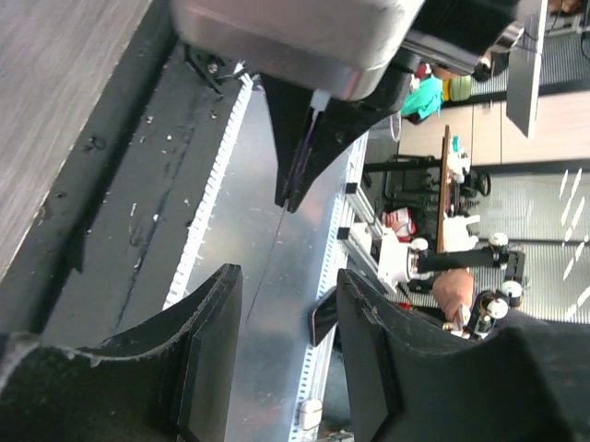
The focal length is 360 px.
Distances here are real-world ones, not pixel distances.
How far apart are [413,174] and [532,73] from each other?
11.205ft

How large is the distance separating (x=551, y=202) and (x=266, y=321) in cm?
418.2

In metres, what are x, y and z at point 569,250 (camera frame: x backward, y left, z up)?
(-3.529, -2.696, -0.276)

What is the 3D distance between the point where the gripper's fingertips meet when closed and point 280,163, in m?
0.057

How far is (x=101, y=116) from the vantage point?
32.1 cm

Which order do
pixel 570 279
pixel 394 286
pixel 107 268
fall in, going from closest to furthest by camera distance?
pixel 107 268 < pixel 394 286 < pixel 570 279

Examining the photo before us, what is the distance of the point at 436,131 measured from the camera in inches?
169.68

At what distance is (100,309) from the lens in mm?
316

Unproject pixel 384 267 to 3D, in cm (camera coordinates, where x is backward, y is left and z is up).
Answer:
(-102.8, -25.2, -12.6)

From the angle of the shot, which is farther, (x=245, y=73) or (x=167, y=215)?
(x=245, y=73)

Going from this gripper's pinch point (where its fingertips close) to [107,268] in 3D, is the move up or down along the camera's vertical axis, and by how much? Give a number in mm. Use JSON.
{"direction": "down", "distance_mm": 23}

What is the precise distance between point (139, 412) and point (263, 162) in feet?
1.654

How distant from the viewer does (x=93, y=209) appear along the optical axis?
0.316 metres

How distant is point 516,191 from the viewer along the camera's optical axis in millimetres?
3918

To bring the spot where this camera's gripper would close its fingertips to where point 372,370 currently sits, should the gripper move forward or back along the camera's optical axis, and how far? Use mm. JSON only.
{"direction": "back", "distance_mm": 75}

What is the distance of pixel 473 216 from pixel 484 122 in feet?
4.161

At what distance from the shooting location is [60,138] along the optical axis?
285 millimetres

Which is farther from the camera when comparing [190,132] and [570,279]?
[570,279]

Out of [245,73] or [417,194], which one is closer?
[245,73]

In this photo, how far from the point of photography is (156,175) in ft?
1.209

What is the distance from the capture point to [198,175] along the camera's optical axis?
42.1cm

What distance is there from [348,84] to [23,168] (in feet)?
0.947

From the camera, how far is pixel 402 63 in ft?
0.365

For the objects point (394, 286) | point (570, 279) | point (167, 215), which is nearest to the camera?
point (167, 215)

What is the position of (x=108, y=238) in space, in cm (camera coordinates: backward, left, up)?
(-32.3, 16.9, -1.4)

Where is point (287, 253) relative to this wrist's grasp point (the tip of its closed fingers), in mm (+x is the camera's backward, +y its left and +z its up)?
(-460, 11, -33)

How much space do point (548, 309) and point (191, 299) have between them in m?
4.268
